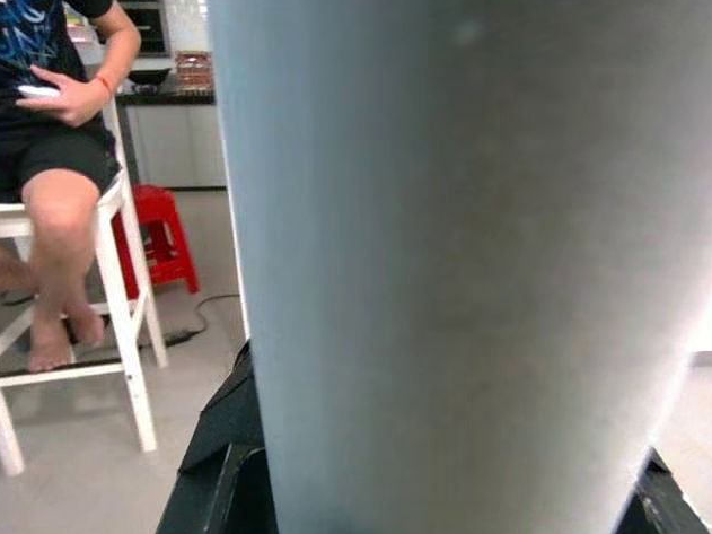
Does the camera see the spot at pixel (265, 163) from a shorter distance than the spot at pixel (67, 143)? (yes/no) -> yes
What is the depth value of the spot at pixel (501, 24)? Measure in centimetres. -> about 4 cm
What's the z-distance of the spot at pixel (392, 247) from the camera? Measure in centimetres. -> about 5 cm
So how far away from us is the spot at pixel (377, 250) in this picture? Measure in centimetres. -> about 5 cm
How much is the distance from the spot at pixel (377, 250) to the spot at pixel (67, 143)? Measure in centimetres. -> about 106 cm
The spot at pixel (392, 247) is how far from the spot at pixel (501, 24)? Measure in centimetres. -> about 2 cm
Checking: how far is the spot at pixel (291, 35) from my camera right now? Measure in centimetres. -> about 4 cm
Work out how far the spot at pixel (265, 163) is from the spot at pixel (318, 335). Measure in centimetres. -> about 2 cm
